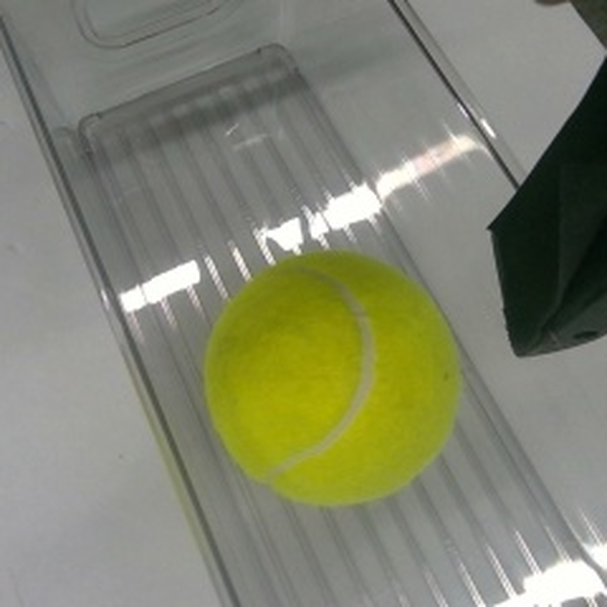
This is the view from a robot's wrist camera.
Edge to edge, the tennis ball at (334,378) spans 6.0 cm.
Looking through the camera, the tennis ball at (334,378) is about 11.8 cm away.
